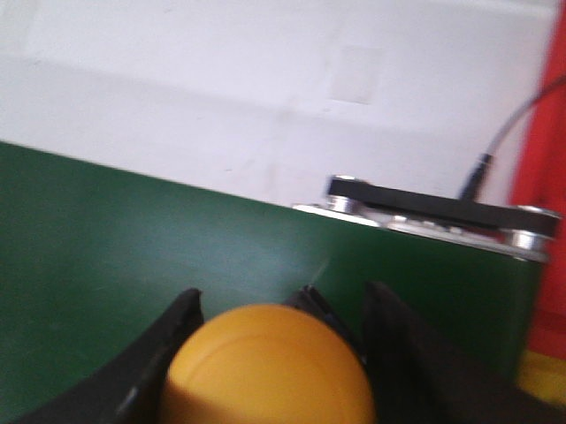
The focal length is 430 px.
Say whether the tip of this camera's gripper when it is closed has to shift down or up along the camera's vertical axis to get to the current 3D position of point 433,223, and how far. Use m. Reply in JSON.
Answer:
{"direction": "up", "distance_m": 0.021}

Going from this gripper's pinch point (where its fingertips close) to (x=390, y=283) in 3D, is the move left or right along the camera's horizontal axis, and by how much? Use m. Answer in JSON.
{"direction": "right", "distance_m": 0.051}

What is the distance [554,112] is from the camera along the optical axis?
252 millimetres

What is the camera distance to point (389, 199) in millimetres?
235

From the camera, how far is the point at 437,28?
0.991 ft

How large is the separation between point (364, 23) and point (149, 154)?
18.1 centimetres

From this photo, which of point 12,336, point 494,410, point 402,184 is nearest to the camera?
point 494,410

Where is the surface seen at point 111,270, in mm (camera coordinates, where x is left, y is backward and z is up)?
(91, -237, -37)

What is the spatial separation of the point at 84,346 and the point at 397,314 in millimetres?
195

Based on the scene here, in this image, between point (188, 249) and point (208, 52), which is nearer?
point (188, 249)

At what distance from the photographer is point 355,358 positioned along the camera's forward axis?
80 millimetres

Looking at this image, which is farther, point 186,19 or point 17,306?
point 186,19

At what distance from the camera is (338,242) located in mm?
221

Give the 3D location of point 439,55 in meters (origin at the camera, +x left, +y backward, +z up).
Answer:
(-0.109, -0.299, 0.100)

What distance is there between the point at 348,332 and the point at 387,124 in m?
0.232

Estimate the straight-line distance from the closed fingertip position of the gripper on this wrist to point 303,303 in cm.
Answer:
7.5

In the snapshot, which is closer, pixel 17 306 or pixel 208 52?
pixel 17 306

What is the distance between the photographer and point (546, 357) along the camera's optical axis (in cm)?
23.8

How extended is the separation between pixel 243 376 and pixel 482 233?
179 mm

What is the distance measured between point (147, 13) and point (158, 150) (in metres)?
0.110

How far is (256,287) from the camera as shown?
224mm

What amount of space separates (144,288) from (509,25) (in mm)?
286

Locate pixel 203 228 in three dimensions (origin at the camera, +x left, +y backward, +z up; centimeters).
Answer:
(4.1, -23.2, -1.4)

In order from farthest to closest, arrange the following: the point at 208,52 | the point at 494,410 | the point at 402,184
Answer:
the point at 208,52 > the point at 402,184 > the point at 494,410

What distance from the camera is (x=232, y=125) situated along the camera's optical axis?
314 millimetres

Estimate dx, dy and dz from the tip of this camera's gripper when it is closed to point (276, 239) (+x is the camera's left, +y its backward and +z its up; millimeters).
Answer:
(5, -109, 12)

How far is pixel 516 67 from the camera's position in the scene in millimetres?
290
